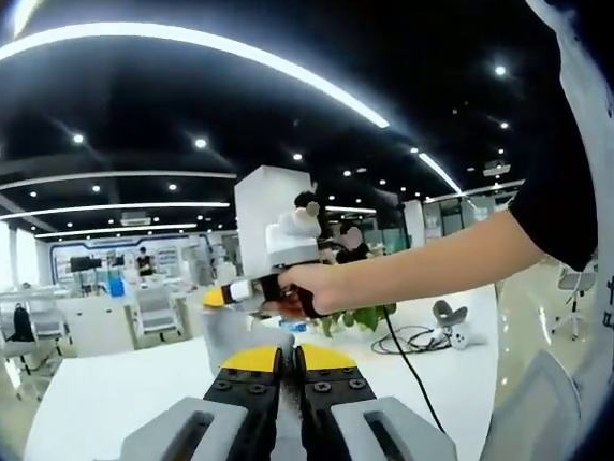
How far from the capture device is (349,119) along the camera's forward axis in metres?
3.181

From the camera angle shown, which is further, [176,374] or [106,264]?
[106,264]

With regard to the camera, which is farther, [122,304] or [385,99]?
[385,99]

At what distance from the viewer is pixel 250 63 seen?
192.5cm

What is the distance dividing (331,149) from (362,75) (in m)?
1.791

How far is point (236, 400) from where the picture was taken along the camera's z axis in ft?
0.193

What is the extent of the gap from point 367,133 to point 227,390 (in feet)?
13.310

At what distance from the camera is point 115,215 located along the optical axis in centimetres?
436.8

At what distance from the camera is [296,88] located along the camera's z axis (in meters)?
2.448

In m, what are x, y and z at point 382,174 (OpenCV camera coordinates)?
(1.785, -1.325, 5.069)

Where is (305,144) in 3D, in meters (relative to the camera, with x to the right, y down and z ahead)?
(-0.021, -1.465, 3.700)

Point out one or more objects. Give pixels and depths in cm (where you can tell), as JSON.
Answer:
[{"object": "green plant", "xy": [355, 318], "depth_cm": 78.5}, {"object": "black cable", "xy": [399, 347]}, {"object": "grey towel", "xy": [231, 327]}]

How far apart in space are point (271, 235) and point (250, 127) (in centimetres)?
319.9

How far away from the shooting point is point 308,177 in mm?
4395

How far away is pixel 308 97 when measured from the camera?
8.617 feet

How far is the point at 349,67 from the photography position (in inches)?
82.62

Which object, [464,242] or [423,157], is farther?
[423,157]

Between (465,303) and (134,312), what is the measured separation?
3156mm
